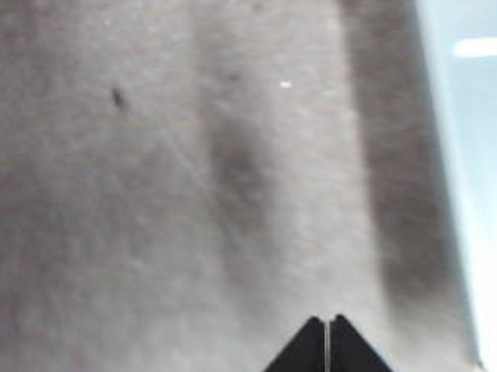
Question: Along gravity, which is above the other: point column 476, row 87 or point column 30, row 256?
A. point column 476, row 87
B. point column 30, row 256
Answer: A.

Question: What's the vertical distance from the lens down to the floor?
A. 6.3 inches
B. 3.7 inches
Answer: A.

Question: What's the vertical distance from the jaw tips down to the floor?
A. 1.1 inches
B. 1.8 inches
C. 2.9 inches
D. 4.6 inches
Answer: B.

